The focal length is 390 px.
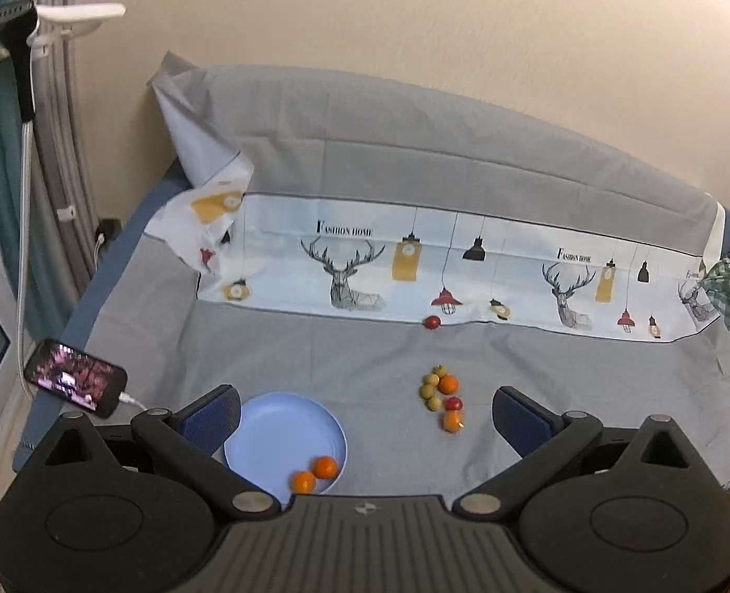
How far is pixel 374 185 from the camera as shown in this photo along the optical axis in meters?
0.805

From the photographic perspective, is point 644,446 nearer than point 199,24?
Yes

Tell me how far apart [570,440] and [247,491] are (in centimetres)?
7.2

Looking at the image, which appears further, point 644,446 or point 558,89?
point 558,89

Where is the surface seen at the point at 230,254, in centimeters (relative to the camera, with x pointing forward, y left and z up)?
(85.0, 30.8, 9.5)

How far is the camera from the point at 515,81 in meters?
0.776

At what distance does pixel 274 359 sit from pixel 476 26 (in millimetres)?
840

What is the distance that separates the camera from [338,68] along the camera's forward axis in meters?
0.762

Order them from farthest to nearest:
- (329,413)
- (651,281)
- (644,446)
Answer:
1. (651,281)
2. (329,413)
3. (644,446)

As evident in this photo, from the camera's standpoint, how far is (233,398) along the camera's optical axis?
13.0cm

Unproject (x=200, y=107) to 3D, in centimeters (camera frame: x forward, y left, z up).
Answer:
(67.6, 33.7, 38.6)

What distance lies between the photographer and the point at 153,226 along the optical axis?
625mm

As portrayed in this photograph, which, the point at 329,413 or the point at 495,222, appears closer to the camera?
the point at 329,413

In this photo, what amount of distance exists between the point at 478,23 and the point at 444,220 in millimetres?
481

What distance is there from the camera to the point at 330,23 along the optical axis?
69.5 cm

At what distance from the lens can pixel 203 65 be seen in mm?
737

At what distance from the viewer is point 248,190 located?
77.5 centimetres

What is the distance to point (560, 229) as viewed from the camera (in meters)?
0.887

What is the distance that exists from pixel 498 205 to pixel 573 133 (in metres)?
0.290

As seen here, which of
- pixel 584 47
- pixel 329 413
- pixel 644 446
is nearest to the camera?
pixel 644 446

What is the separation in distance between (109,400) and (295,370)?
0.361m

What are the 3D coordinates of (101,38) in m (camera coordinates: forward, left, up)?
(0.643, 0.666, 0.647)

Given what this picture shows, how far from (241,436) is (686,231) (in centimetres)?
136.1
